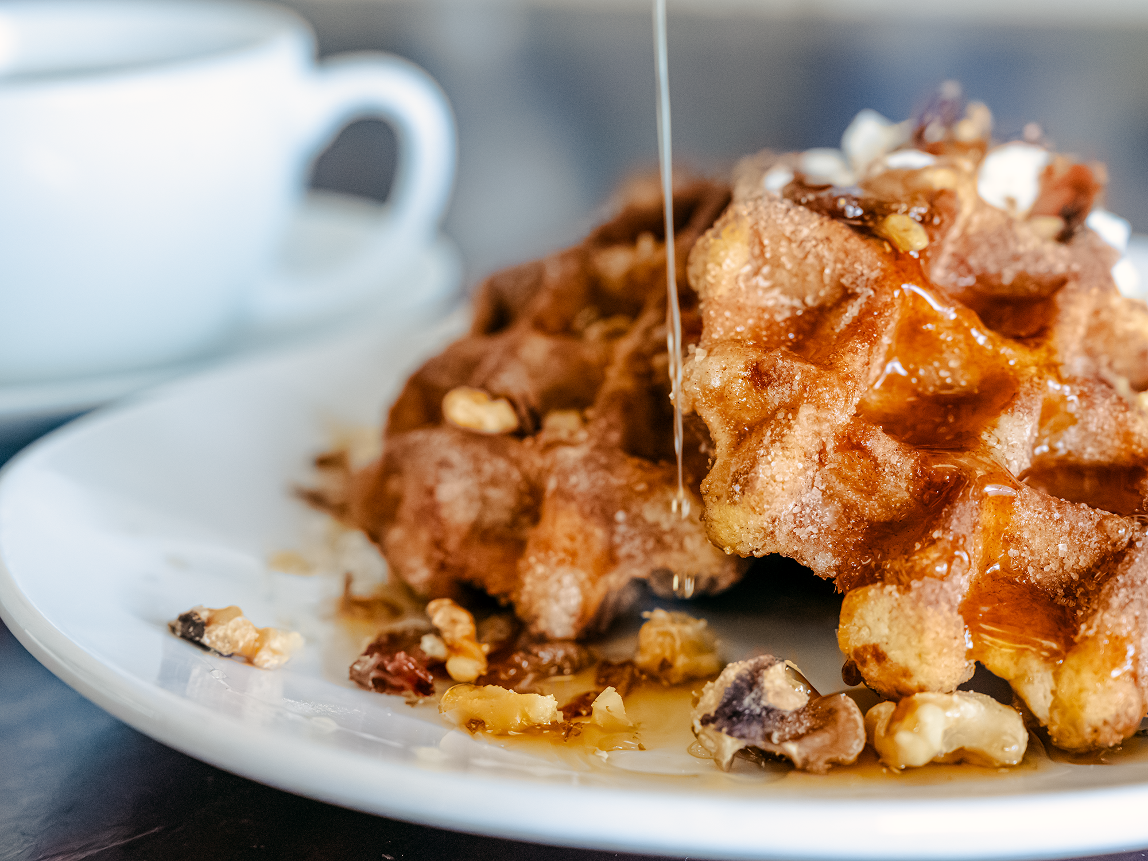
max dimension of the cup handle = 2.2 inches
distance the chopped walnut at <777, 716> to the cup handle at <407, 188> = 7.4 inches
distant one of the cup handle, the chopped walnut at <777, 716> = the cup handle
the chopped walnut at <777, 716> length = 0.8 inches
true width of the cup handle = 1.2 inches
